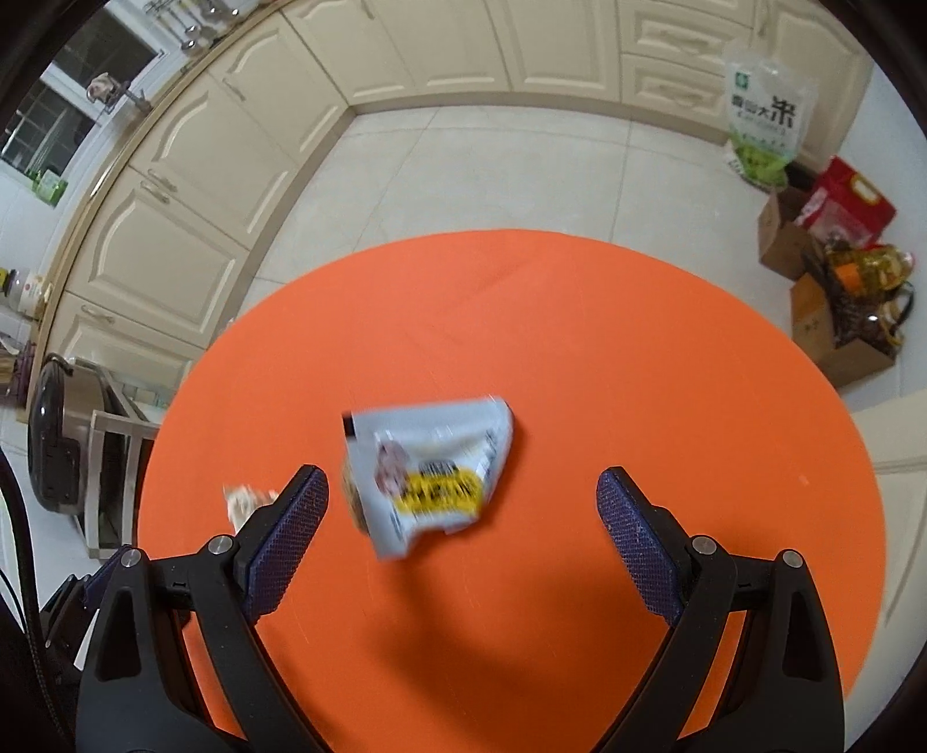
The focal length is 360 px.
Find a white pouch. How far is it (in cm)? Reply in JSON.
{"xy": [426, 466], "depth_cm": 11.8}
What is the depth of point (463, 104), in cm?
119.3
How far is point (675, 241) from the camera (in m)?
0.833
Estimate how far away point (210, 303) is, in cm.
112.9
